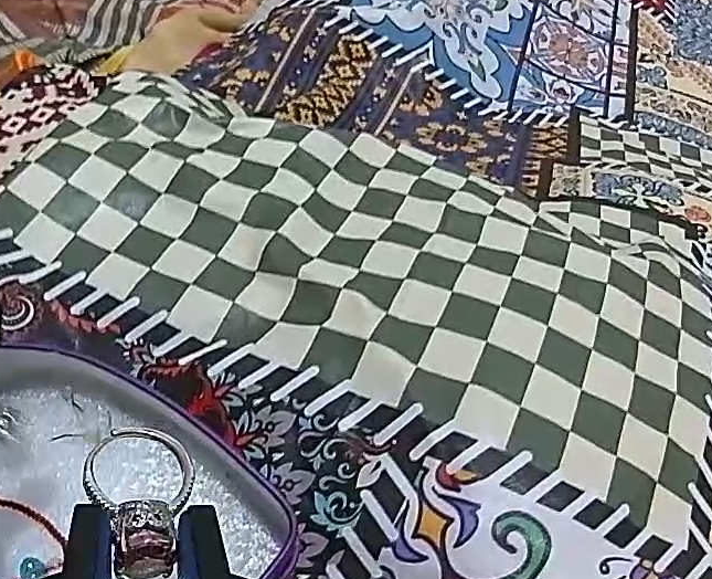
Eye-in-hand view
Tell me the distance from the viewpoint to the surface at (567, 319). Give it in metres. It's about 0.194 m away.
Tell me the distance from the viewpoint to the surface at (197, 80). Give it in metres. It's about 0.419 m away.
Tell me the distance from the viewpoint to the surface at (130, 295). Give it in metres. It's about 0.197 m away.
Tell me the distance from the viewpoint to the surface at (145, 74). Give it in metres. It's about 0.281 m away.
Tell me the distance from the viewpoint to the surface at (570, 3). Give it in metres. It's about 0.496 m away.
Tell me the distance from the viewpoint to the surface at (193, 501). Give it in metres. It's about 0.135 m away.
